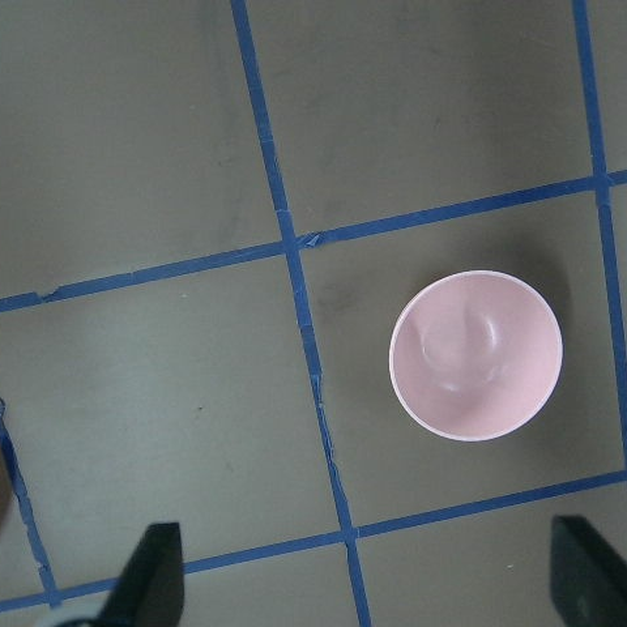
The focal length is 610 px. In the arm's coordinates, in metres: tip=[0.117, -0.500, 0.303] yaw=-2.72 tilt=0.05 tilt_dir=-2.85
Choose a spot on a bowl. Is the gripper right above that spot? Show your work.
Bowl: at (477, 354)
Spot straight below the gripper: (317, 348)
Error right in the picture ≈ 0.122 m
Error up in the picture ≈ -0.009 m
Picture right, in the arm's axes = (cos(yaw), sin(yaw)) = (cos(-2.72), sin(-2.72)) = (-0.912, -0.409)
Picture up, in the arm's axes = (-sin(yaw), cos(yaw)) = (0.409, -0.912)
Move = error right * picture right + error up * picture up = 0.122 * (-0.912, -0.409) + (-0.009) * (0.409, -0.912) = (-0.115, -0.042) m
Target = tip + move = (0.117, -0.500) + (-0.115, -0.042) = (0.002, -0.542) m
Distance to move = sqrt((-0.115)^2 + (-0.042)^2) = 0.122 m
Lined up (within 0.02 m)? 0.122 >= 0.02, so no
